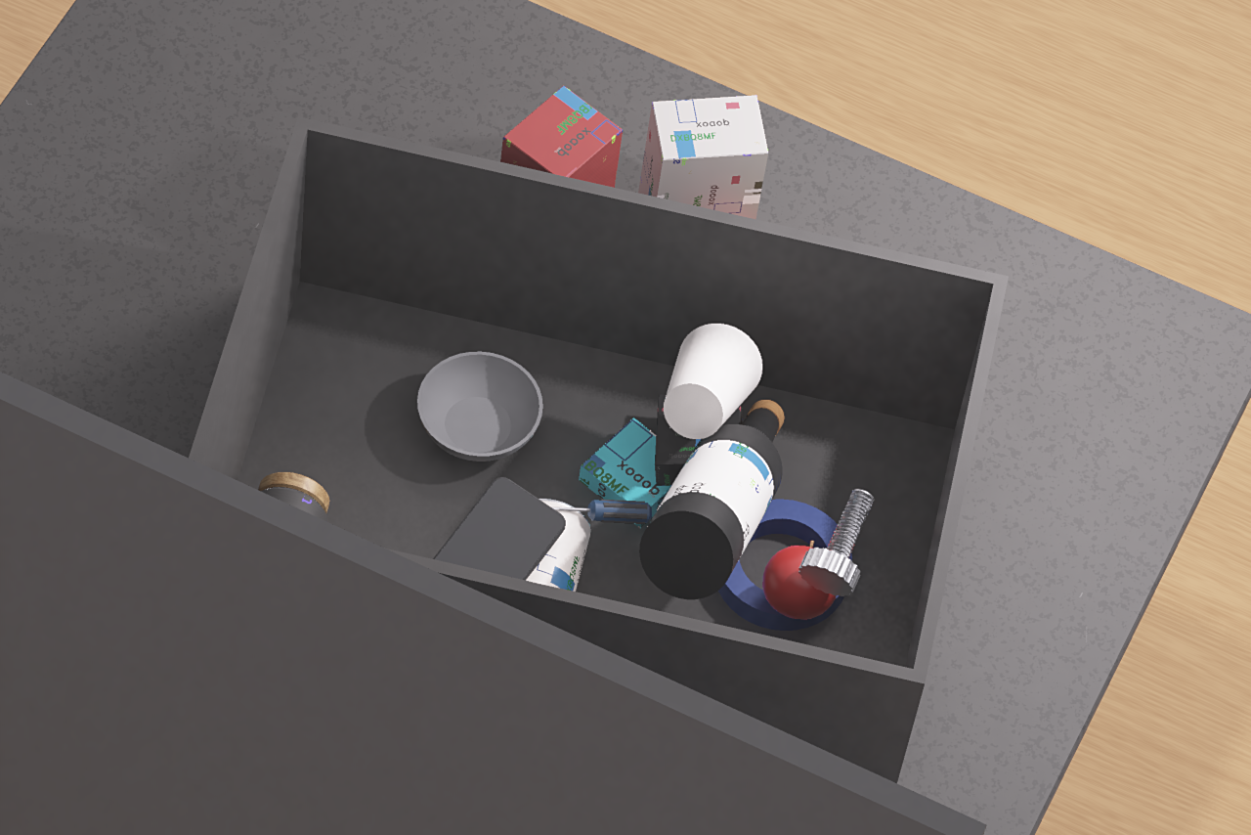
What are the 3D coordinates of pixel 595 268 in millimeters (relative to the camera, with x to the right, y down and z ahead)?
(-25, -125, 3938)

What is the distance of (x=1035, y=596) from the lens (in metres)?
3.936

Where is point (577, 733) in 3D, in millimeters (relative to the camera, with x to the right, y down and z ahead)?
(-34, 219, 3255)

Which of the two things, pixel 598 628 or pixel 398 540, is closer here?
pixel 598 628

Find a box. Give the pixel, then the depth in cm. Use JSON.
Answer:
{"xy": [625, 467], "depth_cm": 393.9}

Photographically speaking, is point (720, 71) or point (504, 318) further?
point (720, 71)

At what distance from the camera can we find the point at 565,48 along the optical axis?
13.830 feet

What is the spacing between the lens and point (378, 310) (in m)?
4.035

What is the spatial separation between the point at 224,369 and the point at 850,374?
573 millimetres

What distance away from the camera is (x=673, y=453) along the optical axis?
392.0 cm

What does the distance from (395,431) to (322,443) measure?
0.063 meters

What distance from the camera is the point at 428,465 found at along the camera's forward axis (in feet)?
12.965

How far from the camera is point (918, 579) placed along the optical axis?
3.932m

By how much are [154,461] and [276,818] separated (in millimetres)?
422

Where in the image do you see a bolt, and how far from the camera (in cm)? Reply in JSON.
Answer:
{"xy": [835, 559], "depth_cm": 378.6}

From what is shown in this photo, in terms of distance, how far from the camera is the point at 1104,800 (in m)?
4.701

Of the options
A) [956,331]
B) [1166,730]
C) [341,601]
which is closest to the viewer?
[341,601]

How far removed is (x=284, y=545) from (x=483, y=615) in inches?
5.95

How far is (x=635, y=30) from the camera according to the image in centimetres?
519.2
